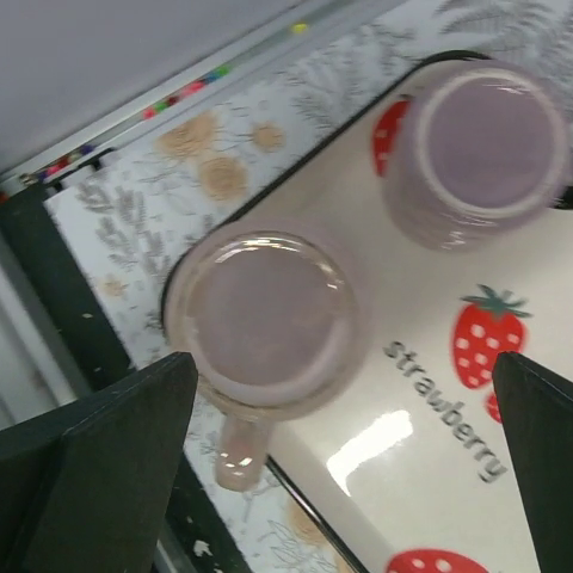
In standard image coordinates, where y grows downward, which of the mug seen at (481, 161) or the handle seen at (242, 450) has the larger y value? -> the handle
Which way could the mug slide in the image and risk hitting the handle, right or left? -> left
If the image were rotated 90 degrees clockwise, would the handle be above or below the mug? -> above
